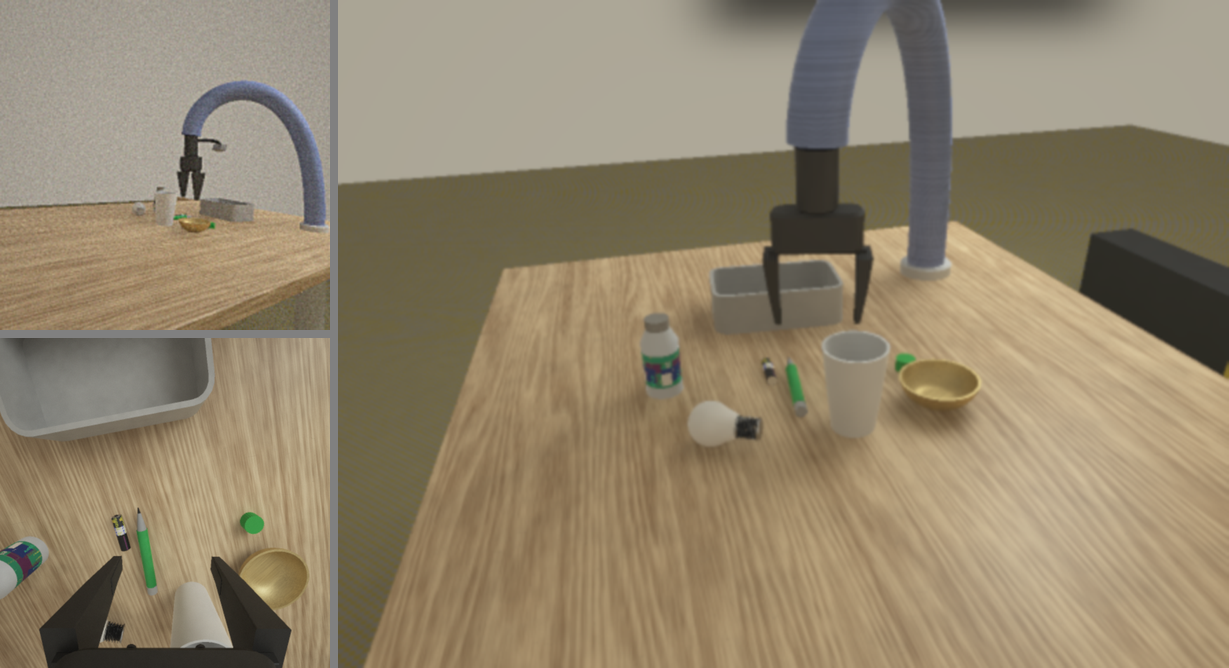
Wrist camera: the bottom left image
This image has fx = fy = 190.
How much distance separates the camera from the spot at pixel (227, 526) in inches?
10.4 in
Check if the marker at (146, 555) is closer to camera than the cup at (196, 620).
no
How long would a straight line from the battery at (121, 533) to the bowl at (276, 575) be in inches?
9.4 in
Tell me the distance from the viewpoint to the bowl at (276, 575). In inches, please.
11.0 in
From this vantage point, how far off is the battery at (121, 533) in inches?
10.0 in
